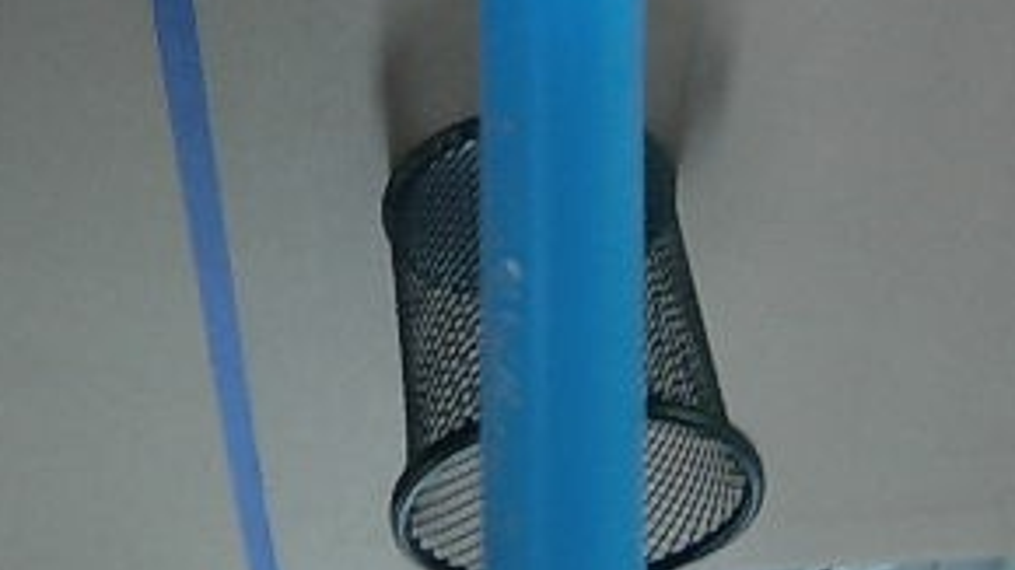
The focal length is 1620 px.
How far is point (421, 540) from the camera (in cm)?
40.9
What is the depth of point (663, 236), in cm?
43.6
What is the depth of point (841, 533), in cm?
61.3
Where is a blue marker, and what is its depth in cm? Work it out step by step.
Position in the image: (558, 124)
Edges: (484, 395), (642, 395)
Size in the image = 642 - 484 = 158 px
Physical size ≈ 1.4 cm
Depth = focal length × physical size / size in the image = 1620 × 1.4 / 158 = 14.4 cm
